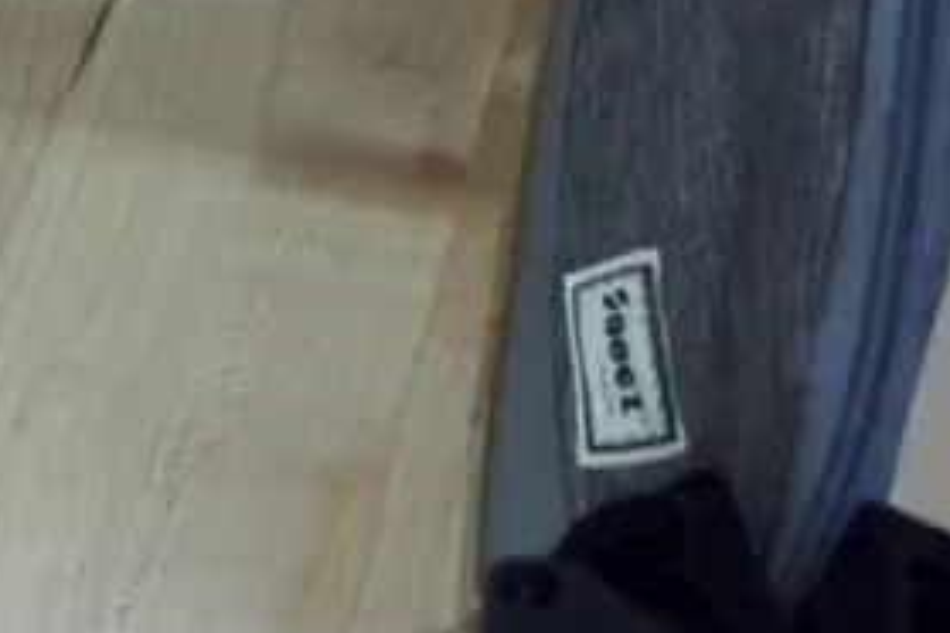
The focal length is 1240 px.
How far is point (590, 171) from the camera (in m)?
0.223
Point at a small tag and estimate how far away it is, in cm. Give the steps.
Position in the image: (628, 427)
Edge pixels: (604, 262), (633, 464)
Size in pixels = sqrt((633 - 604)^2 + (464 - 262)^2) = 204 px
Actual size: about 3.6 cm
Distance from the camera = focal length * actual size / size in pixels = 1240 * 3.6 / 204 = 21.9 cm
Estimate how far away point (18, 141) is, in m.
0.272
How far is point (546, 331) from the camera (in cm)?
22.8
